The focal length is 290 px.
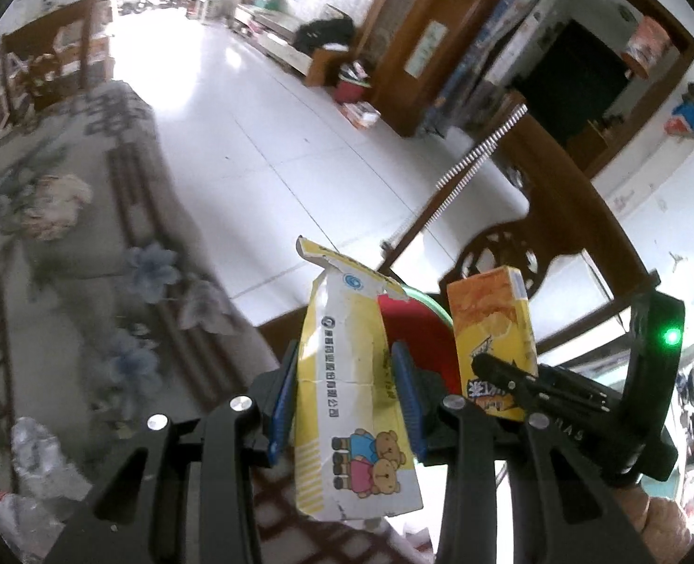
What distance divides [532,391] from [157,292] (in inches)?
11.51

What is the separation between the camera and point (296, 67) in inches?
75.56

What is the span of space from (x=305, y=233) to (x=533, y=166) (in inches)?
39.79

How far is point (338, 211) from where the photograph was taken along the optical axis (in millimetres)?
1393

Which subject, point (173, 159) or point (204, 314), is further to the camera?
point (173, 159)

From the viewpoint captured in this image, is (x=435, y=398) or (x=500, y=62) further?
(x=500, y=62)

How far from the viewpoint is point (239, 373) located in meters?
0.21

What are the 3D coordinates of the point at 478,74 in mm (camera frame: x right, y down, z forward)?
(1103, -1731, 1767)

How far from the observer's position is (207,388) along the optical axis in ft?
0.65

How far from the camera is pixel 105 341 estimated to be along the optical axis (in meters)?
0.18

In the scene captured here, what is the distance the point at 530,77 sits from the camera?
2.15m

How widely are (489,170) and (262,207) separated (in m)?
2.21

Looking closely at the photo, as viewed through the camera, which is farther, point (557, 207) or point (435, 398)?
point (557, 207)

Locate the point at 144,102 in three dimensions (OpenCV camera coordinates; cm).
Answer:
(-34.8, -30.4, 32.9)

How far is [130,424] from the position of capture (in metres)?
0.16

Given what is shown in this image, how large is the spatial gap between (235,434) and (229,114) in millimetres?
1931

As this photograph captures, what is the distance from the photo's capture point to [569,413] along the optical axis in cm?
10.3

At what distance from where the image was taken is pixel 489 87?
6.836 ft

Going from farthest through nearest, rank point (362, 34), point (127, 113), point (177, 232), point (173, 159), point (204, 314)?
point (362, 34) > point (173, 159) > point (127, 113) > point (177, 232) > point (204, 314)

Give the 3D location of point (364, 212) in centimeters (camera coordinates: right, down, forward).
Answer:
(9.0, -35.3, 145.0)

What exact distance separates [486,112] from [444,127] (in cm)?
91.0

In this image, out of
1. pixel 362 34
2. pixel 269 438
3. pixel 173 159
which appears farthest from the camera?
pixel 362 34

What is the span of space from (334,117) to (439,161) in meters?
0.88
